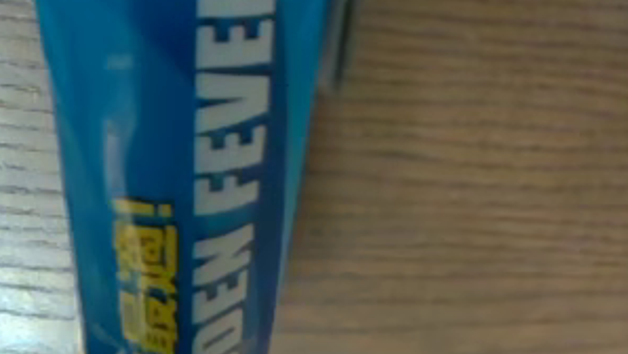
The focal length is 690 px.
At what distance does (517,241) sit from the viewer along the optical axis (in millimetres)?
198

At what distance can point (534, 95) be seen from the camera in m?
0.180

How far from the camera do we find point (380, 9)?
160 millimetres

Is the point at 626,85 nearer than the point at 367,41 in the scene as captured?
No

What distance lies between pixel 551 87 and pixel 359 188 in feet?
0.168

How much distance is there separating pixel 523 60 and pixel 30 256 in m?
0.130

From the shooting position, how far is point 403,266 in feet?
0.635

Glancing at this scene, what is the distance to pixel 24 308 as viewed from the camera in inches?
6.74

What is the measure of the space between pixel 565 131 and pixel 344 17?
0.217 feet

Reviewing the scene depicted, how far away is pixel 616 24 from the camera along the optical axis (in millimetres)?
177

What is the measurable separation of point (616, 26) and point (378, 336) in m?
0.099

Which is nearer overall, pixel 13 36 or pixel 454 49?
pixel 13 36

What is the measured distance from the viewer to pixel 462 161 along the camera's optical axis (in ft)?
0.600

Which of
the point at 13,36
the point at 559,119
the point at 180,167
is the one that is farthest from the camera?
the point at 559,119

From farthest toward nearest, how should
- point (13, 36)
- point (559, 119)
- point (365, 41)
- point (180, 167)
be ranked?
point (559, 119)
point (365, 41)
point (13, 36)
point (180, 167)

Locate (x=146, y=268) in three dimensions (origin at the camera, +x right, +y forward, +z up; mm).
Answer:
(-15, 59, -8)

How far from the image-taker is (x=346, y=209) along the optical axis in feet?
0.594

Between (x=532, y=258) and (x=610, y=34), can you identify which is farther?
(x=532, y=258)

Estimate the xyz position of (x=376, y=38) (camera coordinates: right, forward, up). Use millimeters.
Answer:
(13, 163, 32)

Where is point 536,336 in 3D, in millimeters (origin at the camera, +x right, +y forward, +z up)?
(63, 216, -46)

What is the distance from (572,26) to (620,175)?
0.149 feet

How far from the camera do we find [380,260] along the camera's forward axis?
0.626ft

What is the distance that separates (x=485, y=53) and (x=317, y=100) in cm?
4.1
